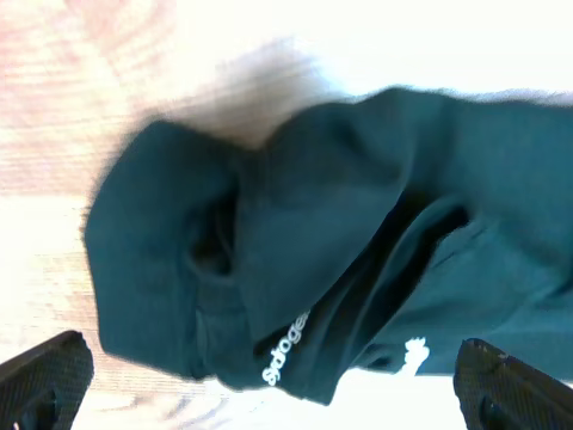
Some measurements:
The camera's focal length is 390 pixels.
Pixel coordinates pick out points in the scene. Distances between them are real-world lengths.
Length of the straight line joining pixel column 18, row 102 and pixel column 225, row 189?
My estimate is 0.143 m.
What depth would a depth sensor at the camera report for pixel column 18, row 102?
About 0.237 m from the camera.
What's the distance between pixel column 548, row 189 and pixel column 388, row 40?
Estimated: 0.125 m.
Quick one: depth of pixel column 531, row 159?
That's 0.222 m.
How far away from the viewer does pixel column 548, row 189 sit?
About 0.226 m.
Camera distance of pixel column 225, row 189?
Somewhere near 0.237 m.
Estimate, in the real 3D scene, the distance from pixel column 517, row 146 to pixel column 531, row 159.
Looks like 0.011 m.
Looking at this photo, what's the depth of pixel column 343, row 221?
Roughly 0.209 m from the viewpoint.
